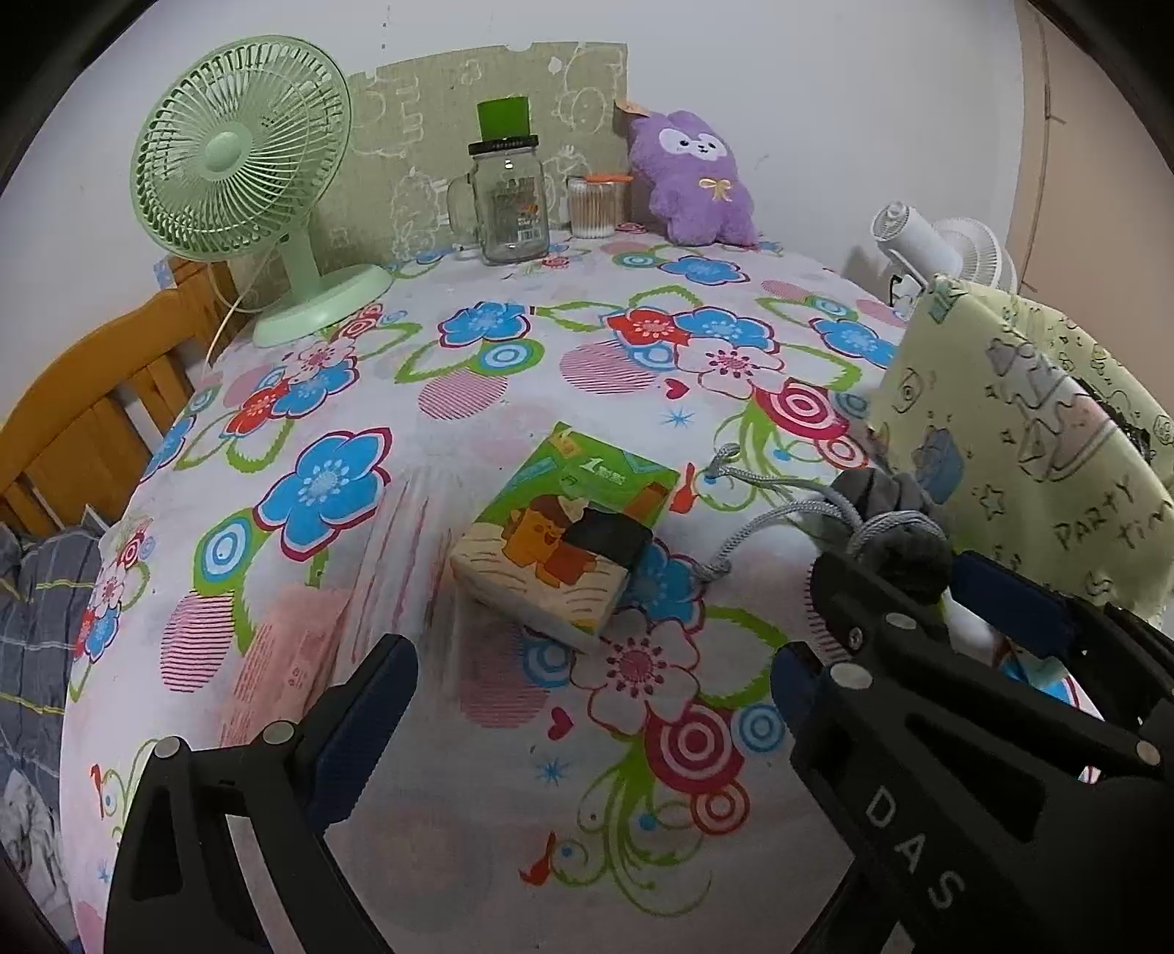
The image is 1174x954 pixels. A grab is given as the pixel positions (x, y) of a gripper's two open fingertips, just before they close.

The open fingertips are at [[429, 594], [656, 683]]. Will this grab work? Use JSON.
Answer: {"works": false, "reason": "blocked"}

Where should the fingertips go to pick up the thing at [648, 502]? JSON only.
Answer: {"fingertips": [[554, 669], [683, 489]]}

